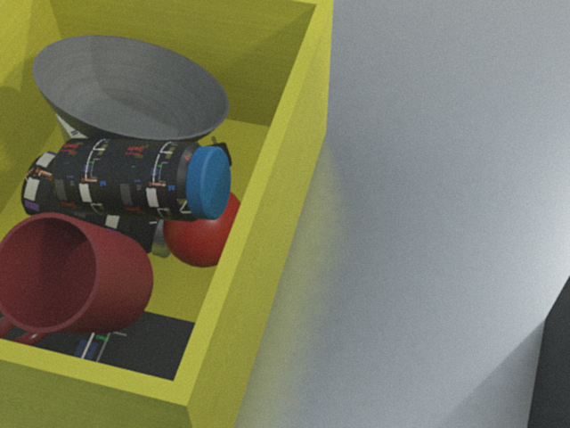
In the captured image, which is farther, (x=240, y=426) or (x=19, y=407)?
(x=240, y=426)

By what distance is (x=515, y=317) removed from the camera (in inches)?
25.12

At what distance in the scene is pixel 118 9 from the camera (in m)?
0.707

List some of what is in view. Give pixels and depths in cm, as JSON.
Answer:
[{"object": "jar", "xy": [142, 178], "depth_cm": 53.3}]

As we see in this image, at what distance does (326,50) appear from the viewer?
0.669 metres

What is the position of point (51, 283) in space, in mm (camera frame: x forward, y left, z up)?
(516, 169, -50)

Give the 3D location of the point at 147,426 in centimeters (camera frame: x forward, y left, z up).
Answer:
(45.7, 8.8, -13.6)

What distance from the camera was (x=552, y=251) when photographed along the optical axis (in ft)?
2.237

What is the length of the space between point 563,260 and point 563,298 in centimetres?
10.5

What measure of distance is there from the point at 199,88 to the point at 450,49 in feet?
1.108

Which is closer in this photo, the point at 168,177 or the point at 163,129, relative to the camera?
the point at 168,177

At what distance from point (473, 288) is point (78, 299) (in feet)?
1.149

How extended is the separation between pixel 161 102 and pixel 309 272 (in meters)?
0.220

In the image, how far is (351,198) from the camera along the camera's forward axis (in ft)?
2.374

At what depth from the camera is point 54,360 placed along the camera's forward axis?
0.429m

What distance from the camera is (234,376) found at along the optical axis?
1.769 feet

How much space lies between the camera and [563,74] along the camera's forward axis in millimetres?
836

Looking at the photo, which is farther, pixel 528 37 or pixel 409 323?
pixel 528 37
